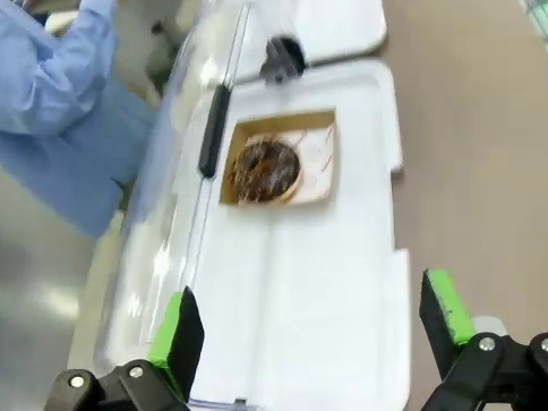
### Tell me the distance from the viewpoint to the box at 309,133. Use m.
0.545 m

### Tell me the distance from the viewpoint to the chocolate donut at 266,169. Use m.
0.508 m

### How far is the chocolate donut at 266,169 away from the box at 309,133 (m)?
0.084 m

### Confirm or deny: the chocolate donut at 266,169 is wider than 0.06 m.
Yes

